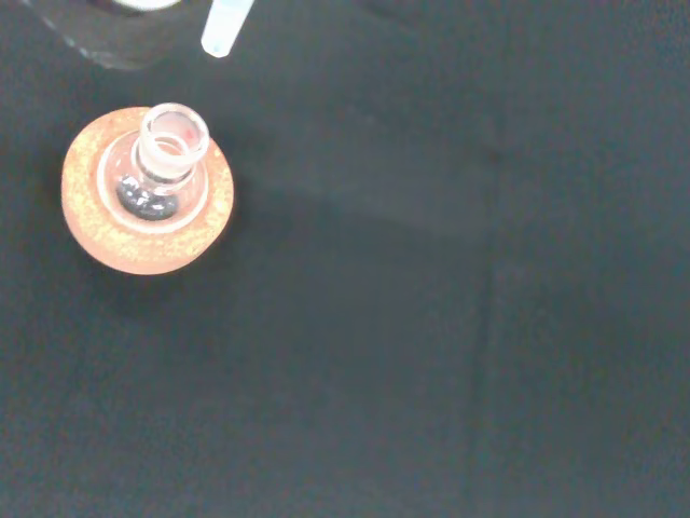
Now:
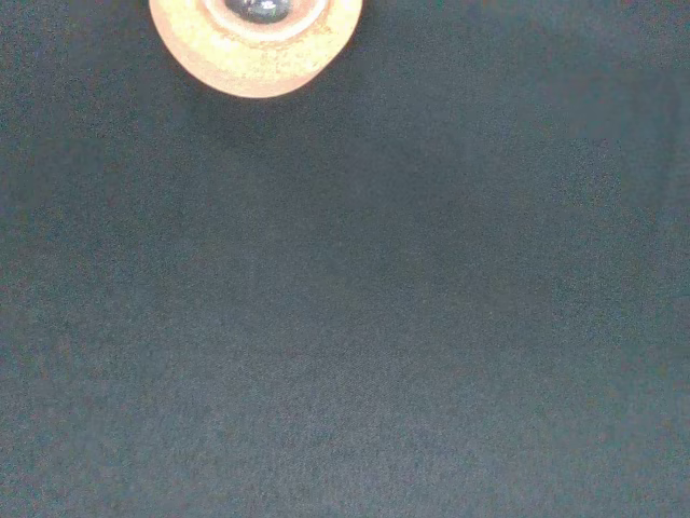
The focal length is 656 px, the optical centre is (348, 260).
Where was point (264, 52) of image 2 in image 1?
[153, 241]
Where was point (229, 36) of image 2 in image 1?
[125, 230]
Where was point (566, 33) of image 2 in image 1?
[399, 223]
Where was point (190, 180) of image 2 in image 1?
[89, 343]
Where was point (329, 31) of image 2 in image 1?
[206, 225]
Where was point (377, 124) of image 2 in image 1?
[250, 293]
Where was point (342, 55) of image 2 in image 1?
[221, 241]
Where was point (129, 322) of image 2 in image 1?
[27, 467]
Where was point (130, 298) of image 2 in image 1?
[29, 446]
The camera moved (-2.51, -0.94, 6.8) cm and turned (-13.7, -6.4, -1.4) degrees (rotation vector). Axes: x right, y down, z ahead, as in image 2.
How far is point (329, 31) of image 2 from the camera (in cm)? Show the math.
Match in image 1: (206, 225)
Lens distortion: small
Without the rotation = (206, 225) rotated by (13.7, 6.4, 1.4) degrees = (280, 62)
Disparity in x = 280 − 329 = -49 px
Pixels from centre = 280 − 348 = -68 px
Depth = (focal length × move right − pixels from centre × move ahead) / disparity = (656 × (-2.51) − (-68) × 6.8) / (-49) = (-1646.56 − (-462.4)) / (-49) = -1184.16 / (-49) = 24.2 cm
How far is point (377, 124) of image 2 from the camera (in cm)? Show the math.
Match in image 1: (250, 293)
Lens distortion: small
Without the rotation = (250, 293) rotated by (13.7, 6.4, 1.4) degrees = (324, 133)
Disparity in x = 324 − 377 = -53 px
Pixels from centre = 324 − 348 = -24 px
Depth = (focal length × move right − pixels from centre × move ahead) / disparity = (656 × (-2.51) − (-24) × 6.8) / (-53) = (-1646.56 − (-163.2)) / (-53) = -1483.36 / (-53) = 28.0 cm
